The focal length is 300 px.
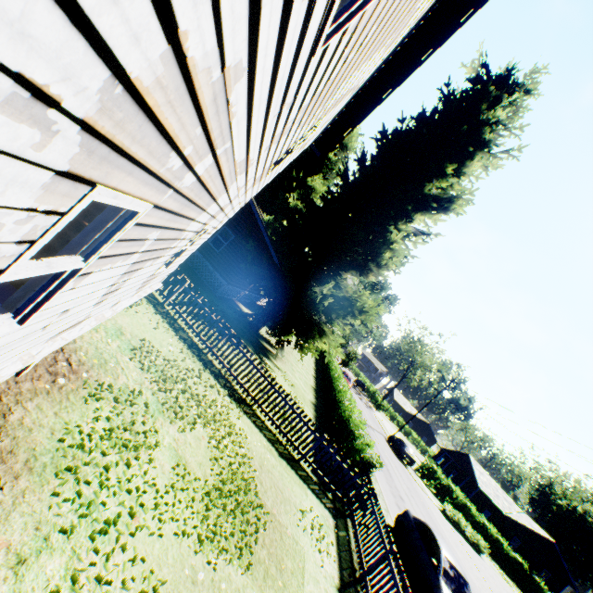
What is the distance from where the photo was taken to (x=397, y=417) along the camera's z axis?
236 ft

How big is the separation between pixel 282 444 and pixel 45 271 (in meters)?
9.94

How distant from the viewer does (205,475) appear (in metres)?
6.09

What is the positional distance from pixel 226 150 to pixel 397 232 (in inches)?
710

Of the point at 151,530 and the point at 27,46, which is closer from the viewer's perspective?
the point at 27,46

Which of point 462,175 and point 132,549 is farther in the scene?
point 462,175

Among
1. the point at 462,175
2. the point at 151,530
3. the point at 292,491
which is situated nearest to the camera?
the point at 151,530

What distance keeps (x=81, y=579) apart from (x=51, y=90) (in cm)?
474

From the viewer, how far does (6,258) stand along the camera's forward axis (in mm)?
1539

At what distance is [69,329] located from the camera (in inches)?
173

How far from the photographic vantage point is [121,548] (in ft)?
12.6

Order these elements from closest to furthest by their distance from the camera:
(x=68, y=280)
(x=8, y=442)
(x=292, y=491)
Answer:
(x=68, y=280) < (x=8, y=442) < (x=292, y=491)

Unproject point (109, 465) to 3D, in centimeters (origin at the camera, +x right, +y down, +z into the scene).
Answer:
(-281, 255, 446)

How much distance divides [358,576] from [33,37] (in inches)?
430

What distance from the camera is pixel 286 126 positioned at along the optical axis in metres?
4.25

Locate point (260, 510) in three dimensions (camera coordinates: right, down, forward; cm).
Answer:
(-79, 476, 658)

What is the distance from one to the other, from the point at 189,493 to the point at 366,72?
867cm

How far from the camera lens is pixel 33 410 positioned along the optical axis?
425cm

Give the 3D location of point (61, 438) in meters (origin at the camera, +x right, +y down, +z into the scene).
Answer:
(-3.34, 2.02, 4.22)

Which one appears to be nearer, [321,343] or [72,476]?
[72,476]

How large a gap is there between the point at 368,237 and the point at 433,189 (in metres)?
5.04

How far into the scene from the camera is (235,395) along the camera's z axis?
1010 centimetres

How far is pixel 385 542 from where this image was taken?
8.10 meters
